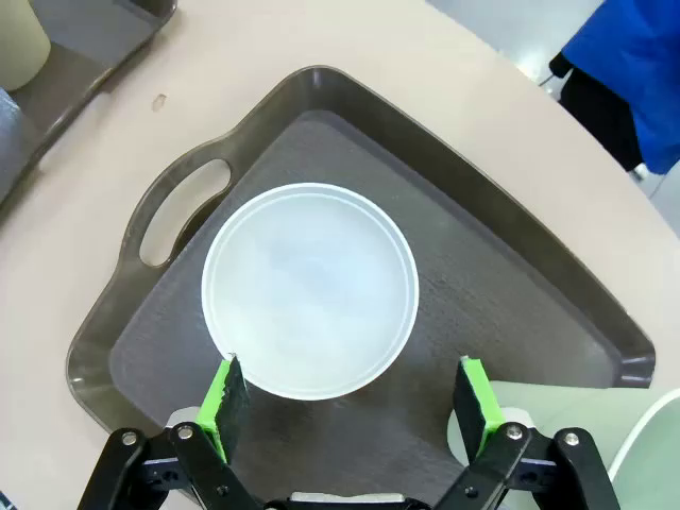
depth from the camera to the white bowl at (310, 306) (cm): 23.0
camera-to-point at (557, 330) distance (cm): 26.8
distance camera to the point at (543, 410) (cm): 15.6
